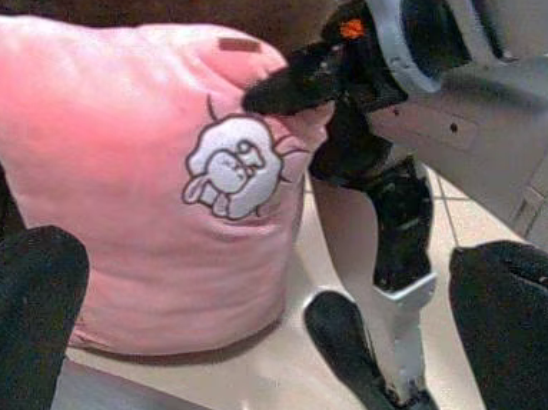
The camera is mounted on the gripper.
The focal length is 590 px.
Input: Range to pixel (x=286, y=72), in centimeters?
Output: 37.1 centimeters or so.
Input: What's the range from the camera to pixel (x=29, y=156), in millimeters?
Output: Depth: 428 millimeters.
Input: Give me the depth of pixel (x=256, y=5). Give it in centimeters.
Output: Depth: 45.8 centimeters.
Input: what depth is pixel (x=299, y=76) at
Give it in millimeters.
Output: Approximately 362 millimeters.
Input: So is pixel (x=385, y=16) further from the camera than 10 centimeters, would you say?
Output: Yes.
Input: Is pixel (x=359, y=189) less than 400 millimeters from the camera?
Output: No.
